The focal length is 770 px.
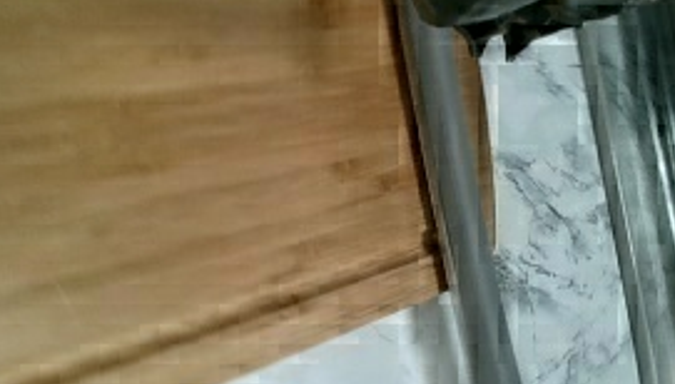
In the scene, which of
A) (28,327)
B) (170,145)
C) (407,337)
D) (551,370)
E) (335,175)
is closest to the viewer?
(28,327)

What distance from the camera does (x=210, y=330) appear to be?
0.219 m

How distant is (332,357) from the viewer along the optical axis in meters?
0.268

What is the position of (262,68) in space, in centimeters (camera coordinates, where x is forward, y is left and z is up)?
(24.0, 2.3, 3.9)

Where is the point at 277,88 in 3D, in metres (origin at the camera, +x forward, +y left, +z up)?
(0.242, 0.019, 0.033)

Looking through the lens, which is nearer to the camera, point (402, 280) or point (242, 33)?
point (242, 33)

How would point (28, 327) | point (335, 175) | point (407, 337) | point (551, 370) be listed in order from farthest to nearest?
point (551, 370) > point (407, 337) > point (335, 175) > point (28, 327)

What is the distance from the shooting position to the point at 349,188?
0.256m

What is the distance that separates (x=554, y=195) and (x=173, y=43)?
0.685 ft

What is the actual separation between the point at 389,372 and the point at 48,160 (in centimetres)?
14.7

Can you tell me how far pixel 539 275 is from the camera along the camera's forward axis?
34.7 cm

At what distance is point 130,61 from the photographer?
213mm

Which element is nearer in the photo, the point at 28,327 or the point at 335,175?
the point at 28,327

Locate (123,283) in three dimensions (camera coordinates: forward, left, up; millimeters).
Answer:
(205, 56, -24)

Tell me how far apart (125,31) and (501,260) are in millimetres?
190

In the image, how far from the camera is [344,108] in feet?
0.849

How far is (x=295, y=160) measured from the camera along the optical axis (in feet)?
0.799

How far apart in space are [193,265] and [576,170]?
22.4 centimetres

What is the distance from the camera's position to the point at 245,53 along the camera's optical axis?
9.31 inches

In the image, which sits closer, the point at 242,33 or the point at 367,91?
the point at 242,33

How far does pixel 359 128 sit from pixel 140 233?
8.7 cm

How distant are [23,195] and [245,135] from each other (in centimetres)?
6.6

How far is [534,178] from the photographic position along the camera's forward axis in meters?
0.352
